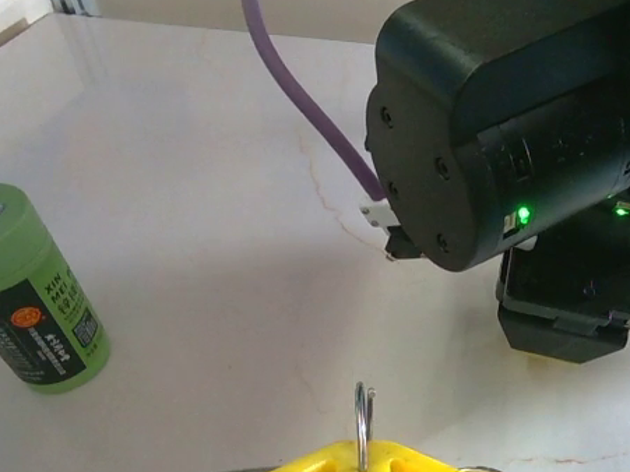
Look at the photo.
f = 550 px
The spot at [457, 247] appears at a camera distance of 148 mm.
The spot at [576, 122] appears at a camera distance of 132 mm.
The spot at [527, 416] appears at a camera distance of 273 mm.
The spot at [294, 52] appears at a camera distance of 594 mm.
